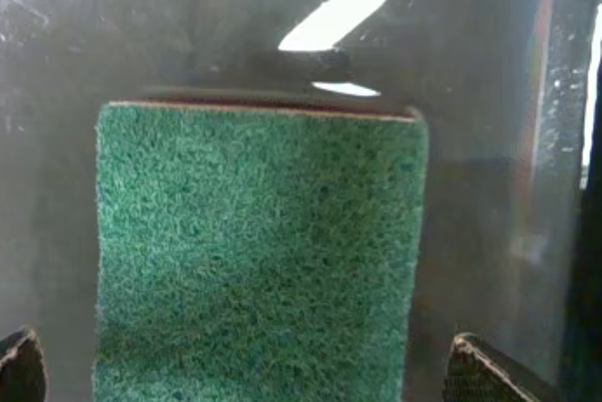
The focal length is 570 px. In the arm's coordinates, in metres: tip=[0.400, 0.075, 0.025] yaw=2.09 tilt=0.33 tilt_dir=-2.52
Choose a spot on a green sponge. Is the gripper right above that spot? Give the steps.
Green sponge: at (256, 281)
Going straight down, the gripper lands at: (240, 364)
Error right in the picture ≈ 0.003 m
Error up in the picture ≈ 0.015 m
Picture right, in the arm's axes = (cos(yaw), sin(yaw)) = (cos(2.09), sin(2.09)) = (-0.496, 0.868)
Picture up, in the arm's axes = (-sin(yaw), cos(yaw)) = (-0.868, -0.496)
Move = error right × picture right + error up × picture up = 0.003 × (-0.496, 0.868) + 0.015 × (-0.868, -0.496) = (-0.015, -0.005) m
Goal = tip + move = (0.400, 0.075) + (-0.015, -0.005) = (0.385, 0.070) m
Distance to move = √((-0.015)² + (-0.005)²) = 0.016 m
Lined up (within 0.02 m)? 0.016 < 0.02, so yes
